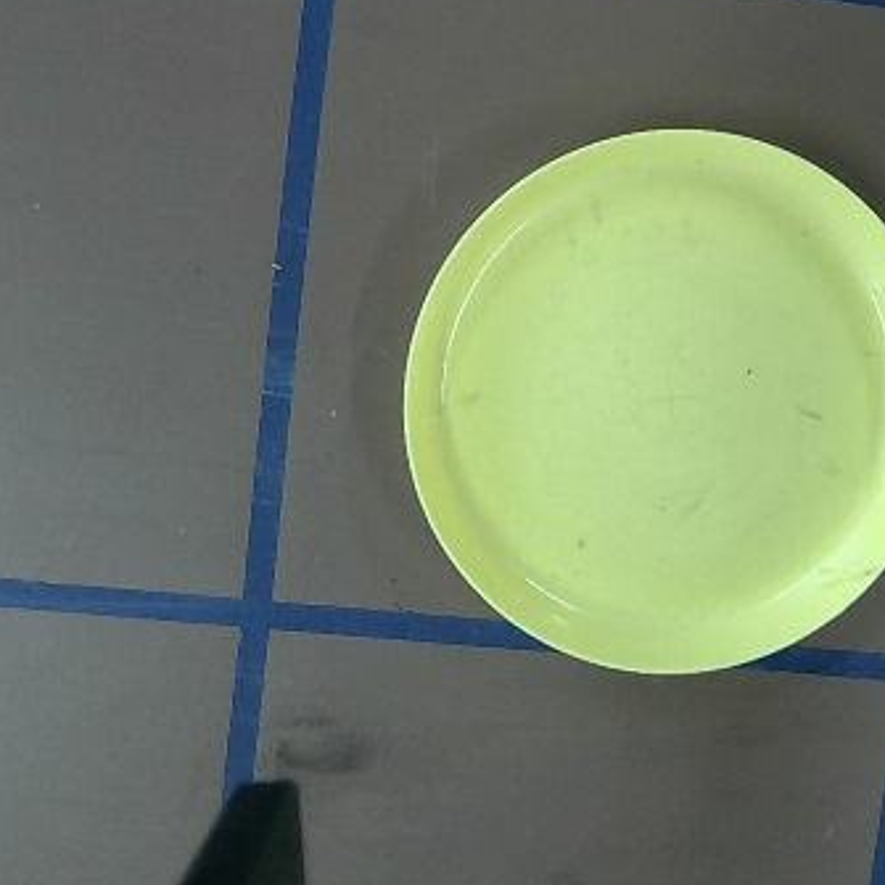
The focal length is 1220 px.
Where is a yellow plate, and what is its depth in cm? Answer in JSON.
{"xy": [677, 371], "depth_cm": 42.6}
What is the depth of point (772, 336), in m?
0.428
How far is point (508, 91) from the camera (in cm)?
41.4
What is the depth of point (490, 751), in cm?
43.6
